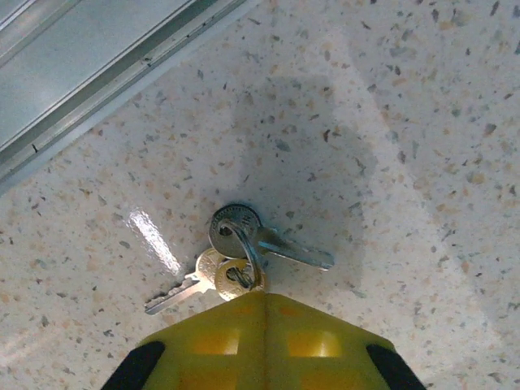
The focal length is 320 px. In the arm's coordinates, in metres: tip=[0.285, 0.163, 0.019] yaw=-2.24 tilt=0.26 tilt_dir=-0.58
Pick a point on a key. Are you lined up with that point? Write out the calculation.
Key: at (199, 280)
Where the gripper would land: (265, 293)
Offset right in the image ≈ -0.022 m
Offset up in the image ≈ 0.003 m
Image right, in the arm's axes = (cos(yaw), sin(yaw)) = (cos(-2.24), sin(-2.24)) = (-0.620, -0.784)
Image up, in the arm's axes = (-sin(yaw), cos(yaw)) = (0.784, -0.620)
Move = offset right × image right + offset up × image up = -0.022 × (-0.620, -0.784) + 0.003 × (0.784, -0.620) = (0.016, 0.015) m
Goal = tip + move = (0.285, 0.163) + (0.016, 0.015) = (0.301, 0.178) m
Length of the move = √(0.016² + 0.015²) = 0.022 m
Lined up (within 0.02 m)? 0.022 ≥ 0.02, so no
